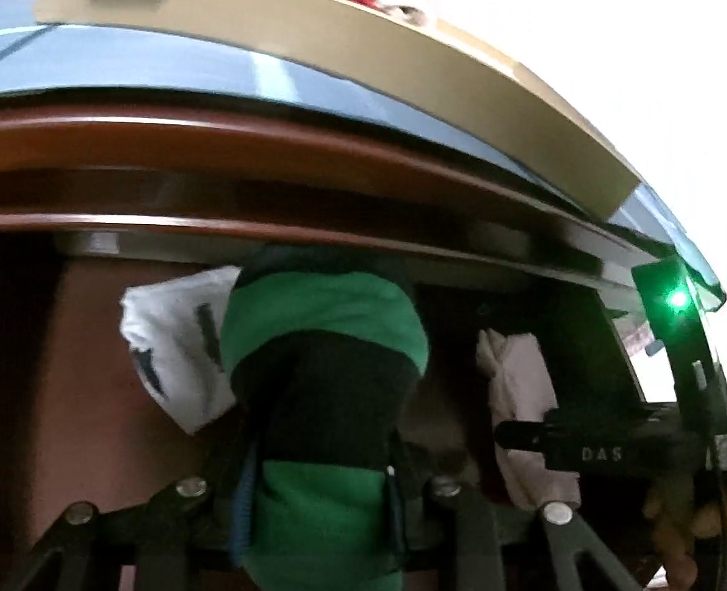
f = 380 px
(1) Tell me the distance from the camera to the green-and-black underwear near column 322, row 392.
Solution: 10.6 cm
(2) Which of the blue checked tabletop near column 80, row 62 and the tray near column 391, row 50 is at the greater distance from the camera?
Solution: the tray
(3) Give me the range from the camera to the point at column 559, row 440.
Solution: 20.4 cm
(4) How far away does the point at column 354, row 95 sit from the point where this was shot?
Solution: 11.4 cm
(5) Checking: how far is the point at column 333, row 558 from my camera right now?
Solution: 8.5 cm
